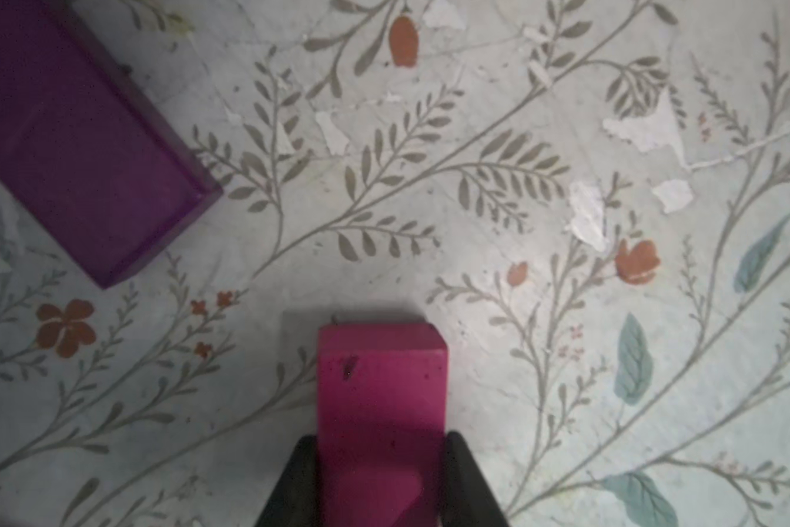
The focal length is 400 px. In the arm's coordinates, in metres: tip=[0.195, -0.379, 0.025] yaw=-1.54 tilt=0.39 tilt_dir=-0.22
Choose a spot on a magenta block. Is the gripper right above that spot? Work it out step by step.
Magenta block: pixel (382, 386)
Spot straight below the gripper: (376, 453)
Gap right in the picture ≈ 0.001 m
Gap up in the picture ≈ 0.020 m
Picture right, in the arm's axes = (cos(yaw), sin(yaw)) = (cos(-1.54), sin(-1.54)) = (0.031, -1.000)
Picture up, in the arm's axes = (-sin(yaw), cos(yaw)) = (1.000, 0.031)
Move = gap right × picture right + gap up × picture up = 0.001 × (0.031, -1.000) + 0.020 × (1.000, 0.031) = (0.020, 0.000) m
Target = tip + move = (0.195, -0.379) + (0.020, 0.000) = (0.215, -0.379) m
Distance to move = √(0.020² + 0.000²) = 0.02000 m
Lined up (within 0.02 m)? 0.02000 ≥ 0.02, so no
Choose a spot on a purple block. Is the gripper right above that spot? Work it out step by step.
Purple block: pixel (38, 111)
Spot straight below the gripper: (376, 453)
Gap right in the picture ≈ -0.065 m
Gap up in the picture ≈ 0.073 m
Picture right, in the arm's axes = (cos(yaw), sin(yaw)) = (cos(-1.54), sin(-1.54)) = (0.031, -1.000)
Picture up, in the arm's axes = (-sin(yaw), cos(yaw)) = (1.000, 0.031)
Move = gap right × picture right + gap up × picture up = -0.065 × (0.031, -1.000) + 0.073 × (1.000, 0.031) = (0.071, 0.067) m
Target = tip + move = (0.195, -0.379) + (0.071, 0.067) = (0.266, -0.312) m
Distance to move = √(0.071² + 0.067²) = 0.098 m
Lined up (within 0.02 m)? 0.098 ≥ 0.02, so no
